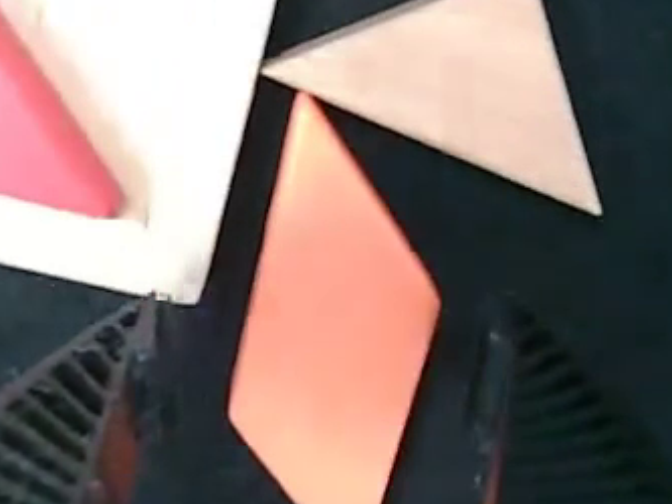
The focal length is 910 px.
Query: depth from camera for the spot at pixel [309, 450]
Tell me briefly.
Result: About 5.1 inches.
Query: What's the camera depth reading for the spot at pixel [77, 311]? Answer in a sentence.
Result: That's 5.2 inches.
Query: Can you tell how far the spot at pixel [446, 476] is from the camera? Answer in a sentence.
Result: Its depth is about 5.7 inches.
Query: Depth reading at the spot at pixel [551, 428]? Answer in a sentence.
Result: It's roughly 4.1 inches from the lens.
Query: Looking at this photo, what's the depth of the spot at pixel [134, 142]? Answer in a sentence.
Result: It's about 4.7 inches away.
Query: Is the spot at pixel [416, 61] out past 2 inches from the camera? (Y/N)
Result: Y
